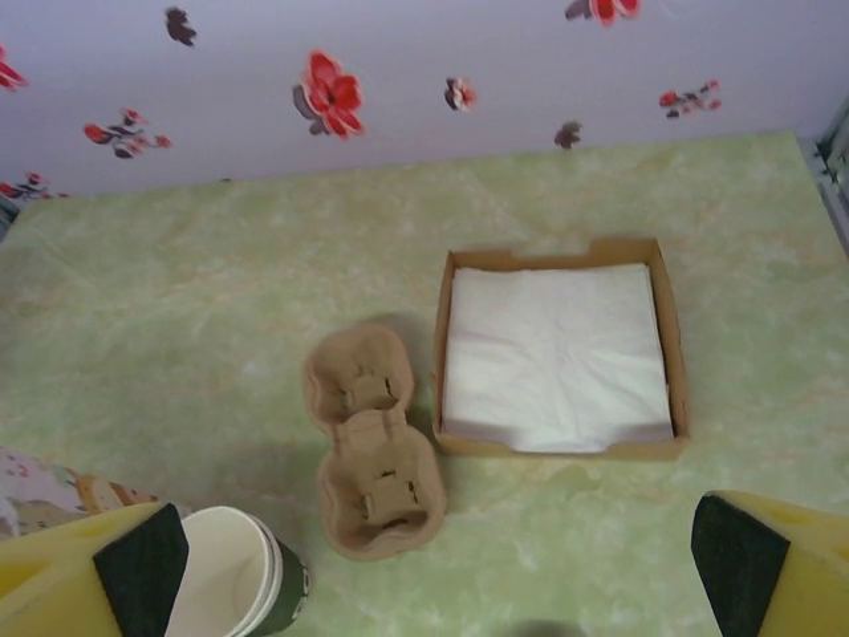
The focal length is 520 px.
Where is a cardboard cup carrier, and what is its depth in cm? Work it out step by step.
Pixel: (373, 445)
Opposite edges: (354, 326), (392, 555)
Size in the image = √((392 − 354)² + (555 − 326)²) = 232 px
Physical size ≈ 21.5 cm
Depth = focal length × physical size ÷ size in the image = 520 × 21.5 ÷ 232 = 48.2 cm
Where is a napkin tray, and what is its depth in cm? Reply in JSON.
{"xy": [679, 385], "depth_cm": 43.5}
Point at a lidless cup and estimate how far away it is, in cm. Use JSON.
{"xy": [232, 584], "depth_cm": 43.2}
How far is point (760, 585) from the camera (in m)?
0.076
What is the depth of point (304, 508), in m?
0.484
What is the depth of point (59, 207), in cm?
80.0
